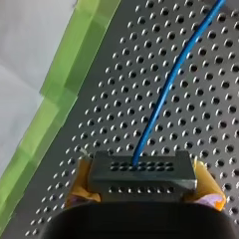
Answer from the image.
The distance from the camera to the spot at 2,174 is 17.4 in.
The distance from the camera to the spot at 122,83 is 14.4 in.
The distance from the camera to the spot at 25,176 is 16.8 in.
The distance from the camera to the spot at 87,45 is 14.9 in.
